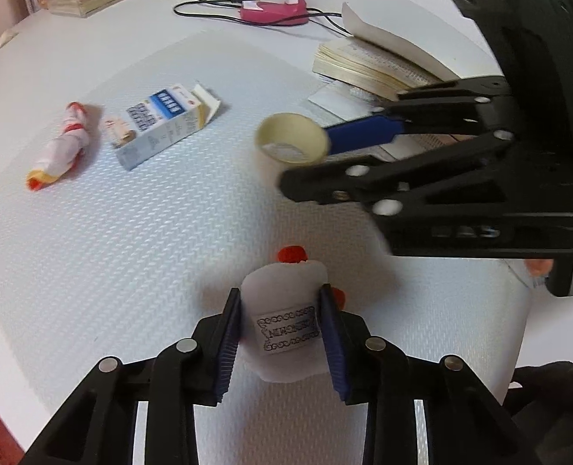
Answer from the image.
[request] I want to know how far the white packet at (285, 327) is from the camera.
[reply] Maybe 102 millimeters.
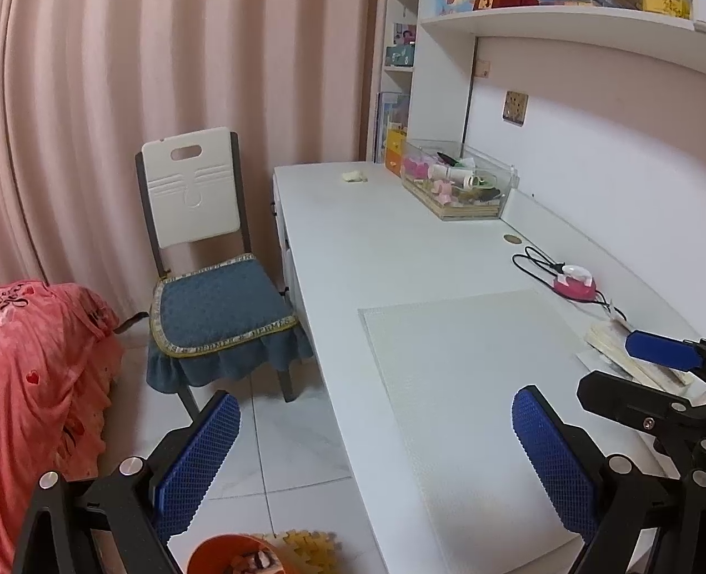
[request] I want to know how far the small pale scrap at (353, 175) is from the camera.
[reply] Maybe 1055 millimeters.
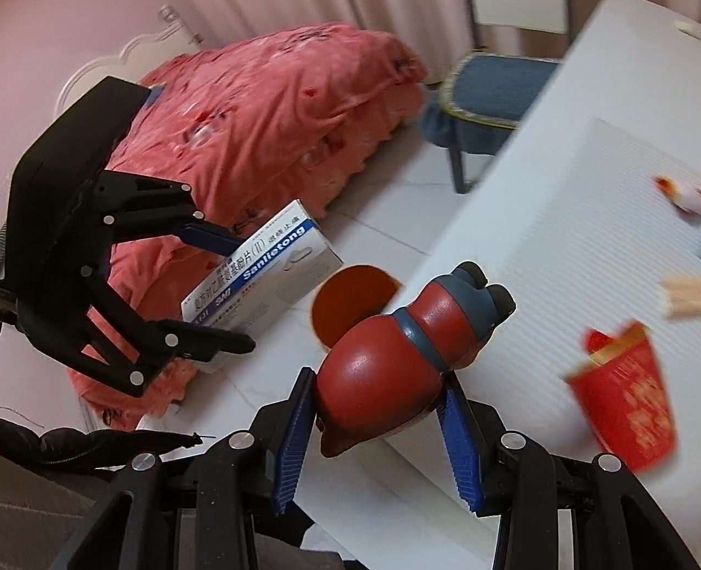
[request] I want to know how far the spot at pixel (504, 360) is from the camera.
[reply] Maybe 225 millimeters.
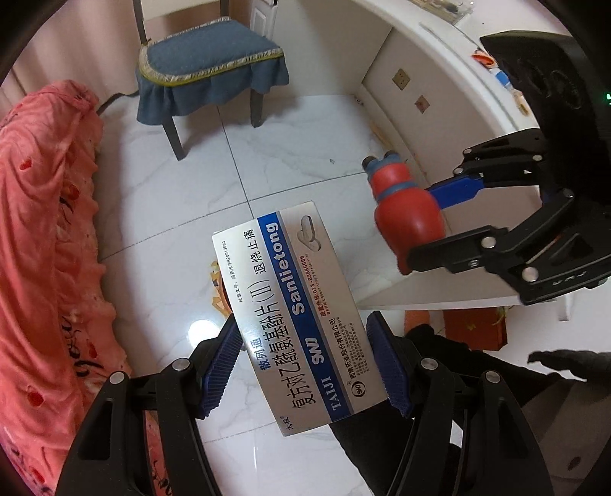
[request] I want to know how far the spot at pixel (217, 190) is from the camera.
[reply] Maybe 797 millimeters.
